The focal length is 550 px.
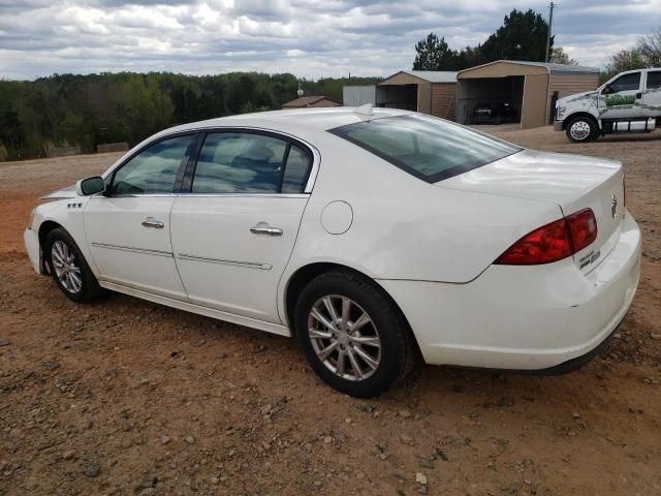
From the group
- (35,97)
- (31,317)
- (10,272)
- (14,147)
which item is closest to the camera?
(31,317)

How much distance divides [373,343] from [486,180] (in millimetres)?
1045

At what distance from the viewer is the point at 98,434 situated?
9.73 feet

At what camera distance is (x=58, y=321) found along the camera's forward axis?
451 centimetres

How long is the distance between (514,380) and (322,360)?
1146 millimetres

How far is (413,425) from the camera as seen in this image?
2912mm

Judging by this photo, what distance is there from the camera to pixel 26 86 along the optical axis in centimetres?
6825

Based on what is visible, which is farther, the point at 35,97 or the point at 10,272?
the point at 35,97

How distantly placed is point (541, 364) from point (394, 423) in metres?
0.84

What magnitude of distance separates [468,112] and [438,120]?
32.4 m

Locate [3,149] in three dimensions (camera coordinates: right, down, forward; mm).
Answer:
(-14932, -4505, 25219)

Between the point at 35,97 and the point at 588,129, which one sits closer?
the point at 588,129

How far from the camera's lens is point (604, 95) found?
51.1 ft

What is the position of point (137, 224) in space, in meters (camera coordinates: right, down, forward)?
(-1.38, -0.17, 3.95)

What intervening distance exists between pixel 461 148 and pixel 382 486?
2028 mm

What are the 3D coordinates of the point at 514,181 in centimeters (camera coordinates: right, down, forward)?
(94, -34, 282)

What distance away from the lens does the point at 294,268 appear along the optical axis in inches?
121

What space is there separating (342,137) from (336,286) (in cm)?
87

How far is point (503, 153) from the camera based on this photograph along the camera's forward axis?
357 centimetres

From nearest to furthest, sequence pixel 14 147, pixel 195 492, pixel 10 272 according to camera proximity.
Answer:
1. pixel 195 492
2. pixel 10 272
3. pixel 14 147

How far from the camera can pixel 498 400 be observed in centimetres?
309

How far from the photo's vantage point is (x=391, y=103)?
36.7m

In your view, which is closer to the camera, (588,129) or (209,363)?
(209,363)
